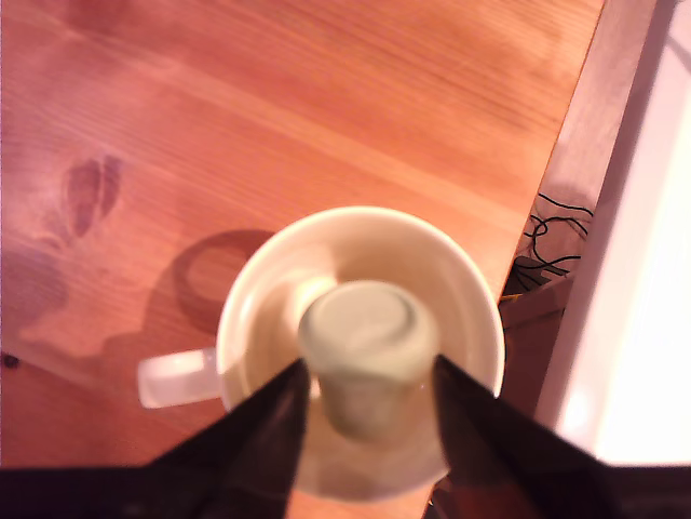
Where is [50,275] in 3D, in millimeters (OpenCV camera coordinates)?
(-127, 5, 208)

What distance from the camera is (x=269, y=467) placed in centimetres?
9.2

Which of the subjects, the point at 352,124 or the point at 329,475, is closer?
the point at 329,475

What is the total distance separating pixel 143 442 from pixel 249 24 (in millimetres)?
196

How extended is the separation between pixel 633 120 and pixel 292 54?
0.572 ft

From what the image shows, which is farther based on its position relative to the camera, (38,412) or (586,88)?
(586,88)

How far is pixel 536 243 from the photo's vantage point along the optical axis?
0.969 metres

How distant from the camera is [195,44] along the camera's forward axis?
232 millimetres

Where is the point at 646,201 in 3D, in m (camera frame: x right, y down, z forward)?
(0.140, -0.029, 0.231)

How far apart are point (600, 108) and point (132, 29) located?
1067mm

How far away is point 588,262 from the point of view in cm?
23.5

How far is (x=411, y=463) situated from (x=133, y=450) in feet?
0.409

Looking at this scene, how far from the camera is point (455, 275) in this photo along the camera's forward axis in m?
0.150

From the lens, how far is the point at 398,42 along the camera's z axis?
0.243 meters

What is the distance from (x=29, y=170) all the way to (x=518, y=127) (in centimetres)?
22.7

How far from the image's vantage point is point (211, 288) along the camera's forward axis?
21.4cm

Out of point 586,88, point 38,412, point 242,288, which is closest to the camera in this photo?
point 242,288

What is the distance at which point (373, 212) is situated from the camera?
143 mm

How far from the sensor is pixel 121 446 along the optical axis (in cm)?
20.0

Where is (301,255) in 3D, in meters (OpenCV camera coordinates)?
(-0.015, -0.002, 0.156)

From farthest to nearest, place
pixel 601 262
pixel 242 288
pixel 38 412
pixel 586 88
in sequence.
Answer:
pixel 586 88
pixel 601 262
pixel 38 412
pixel 242 288

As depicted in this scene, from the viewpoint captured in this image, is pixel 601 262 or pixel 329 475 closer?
pixel 329 475

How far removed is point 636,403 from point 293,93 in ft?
0.686
